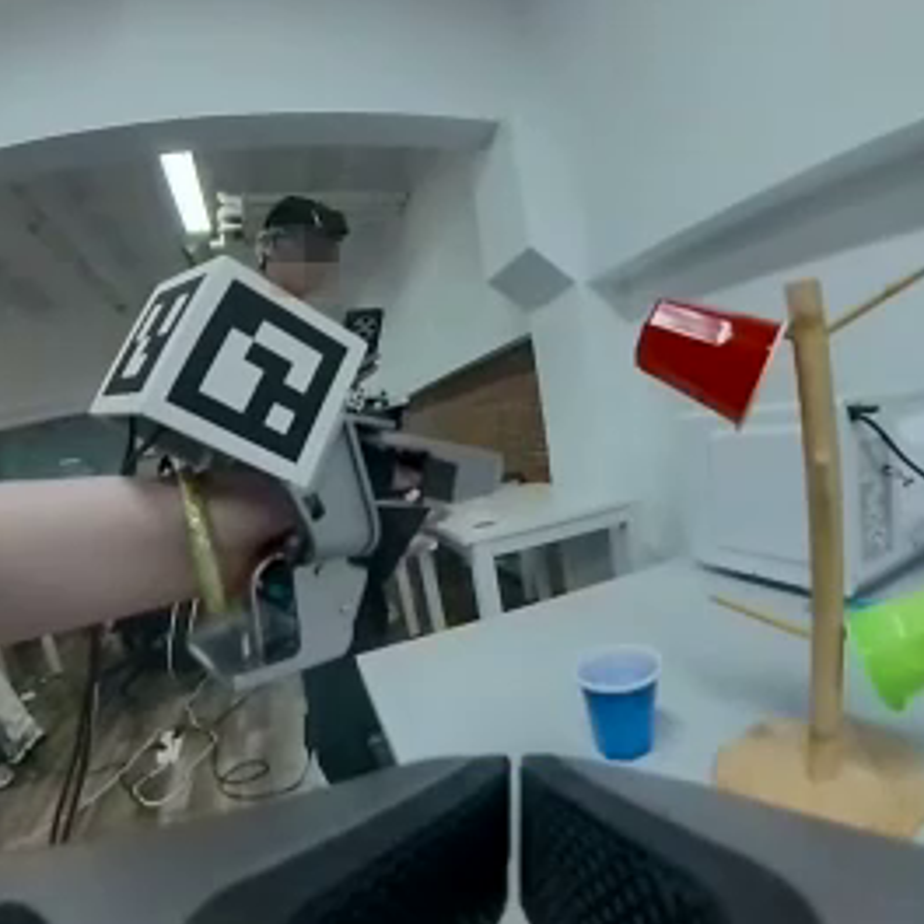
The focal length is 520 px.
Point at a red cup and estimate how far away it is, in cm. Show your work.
Position in the image: (708, 355)
Endpoints: (645, 323), (760, 375)
Apparent span = √((760 - 645)² + (375 - 323)²) = 126 px
True span ≈ 7.2 cm
Depth = focal length · true span / apparent span = 520 · 7.2 / 126 = 29.7 cm
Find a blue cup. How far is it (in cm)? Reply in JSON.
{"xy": [607, 670], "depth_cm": 43.4}
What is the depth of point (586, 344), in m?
1.759
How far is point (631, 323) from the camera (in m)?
1.773
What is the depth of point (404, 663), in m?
0.653
